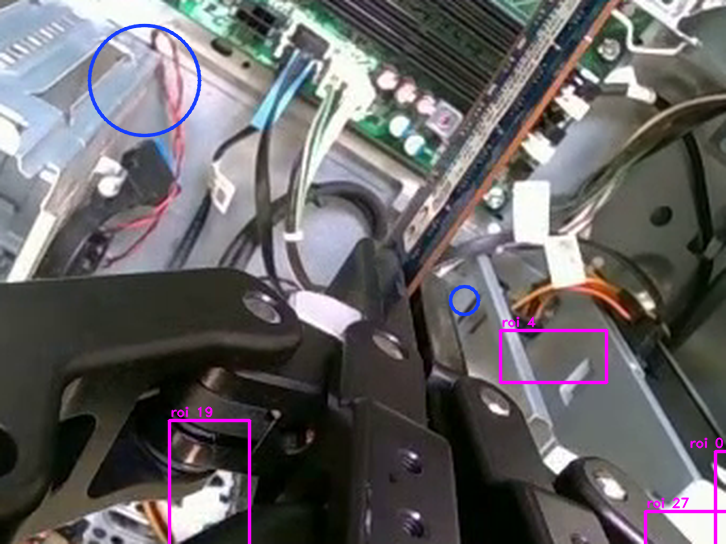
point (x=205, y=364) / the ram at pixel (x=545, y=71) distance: 7.6 cm
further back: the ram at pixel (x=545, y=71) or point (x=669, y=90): Point (x=669, y=90)
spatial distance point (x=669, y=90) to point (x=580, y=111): 4.4 cm
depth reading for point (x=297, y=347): 11.4 cm
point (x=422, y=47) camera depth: 32.6 cm
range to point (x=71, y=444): 8.9 cm
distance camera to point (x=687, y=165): 36.6 cm
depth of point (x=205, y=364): 9.9 cm
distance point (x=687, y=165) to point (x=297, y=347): 29.6 cm
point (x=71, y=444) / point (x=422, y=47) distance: 26.4 cm
